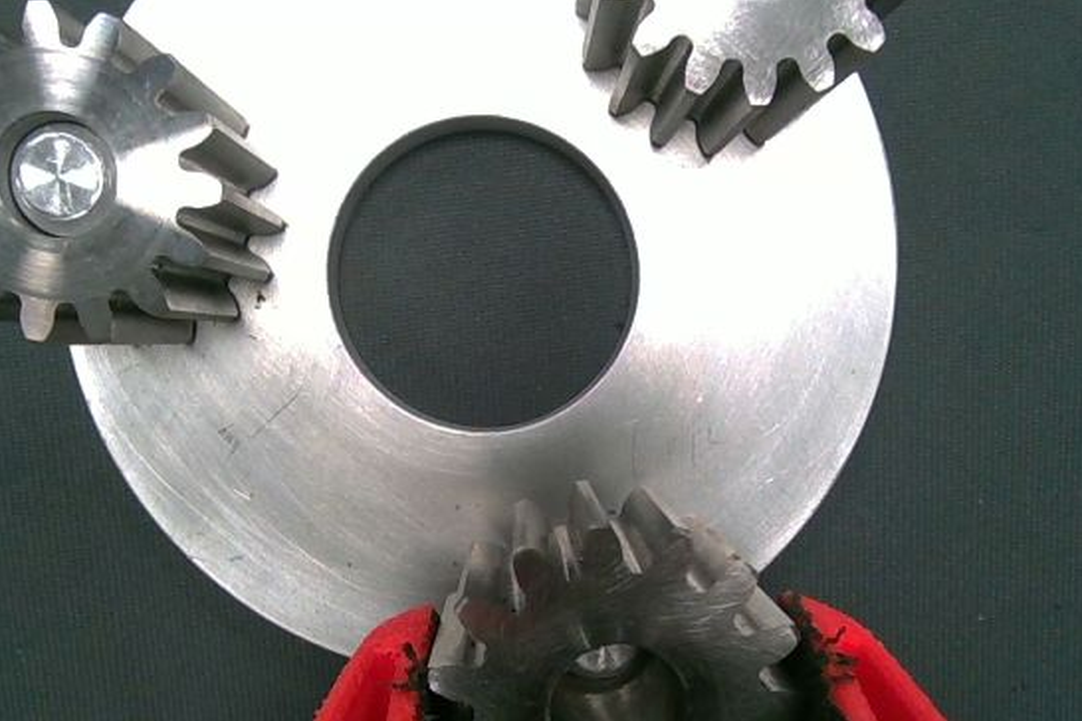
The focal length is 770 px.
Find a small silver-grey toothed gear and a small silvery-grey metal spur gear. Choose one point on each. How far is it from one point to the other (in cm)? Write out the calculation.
Small silver-grey toothed gear: pixel (88, 179), depth ≈ 9.3 cm
Small silvery-grey metal spur gear: pixel (730, 46), depth ≈ 9.3 cm
Difference across the image ≈ 8.0 cm
Depth difference = 9.3 − 9.3 = 0.0 cm
Straight-line distance = √(difference across the image² + depth difference²) = √(8.0² + 0.0²) = 8.0 cm
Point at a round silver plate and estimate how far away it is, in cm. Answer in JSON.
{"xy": [329, 506], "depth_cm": 12.6}
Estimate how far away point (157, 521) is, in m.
0.124
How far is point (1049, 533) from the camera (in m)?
0.136
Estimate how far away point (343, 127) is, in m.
0.118
